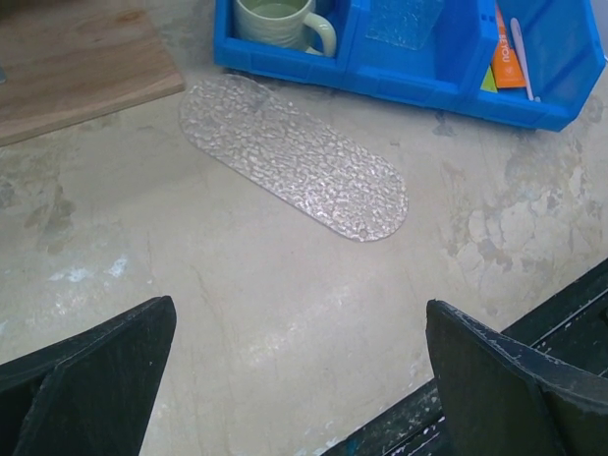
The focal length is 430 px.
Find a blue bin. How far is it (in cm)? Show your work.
Pixel: (564, 68)
Edge pixels: (220, 65), (604, 65)
Span in pixels = 604 − 220 = 384 px
Real span ≈ 45.6 cm
Distance from the camera = focal length × real span ÷ span in pixels = 430 × 45.6 ÷ 384 = 51.1 cm
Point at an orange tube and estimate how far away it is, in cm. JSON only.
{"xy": [509, 79], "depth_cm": 59.6}
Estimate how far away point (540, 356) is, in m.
0.094
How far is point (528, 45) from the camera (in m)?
0.639
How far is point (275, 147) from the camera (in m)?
0.496
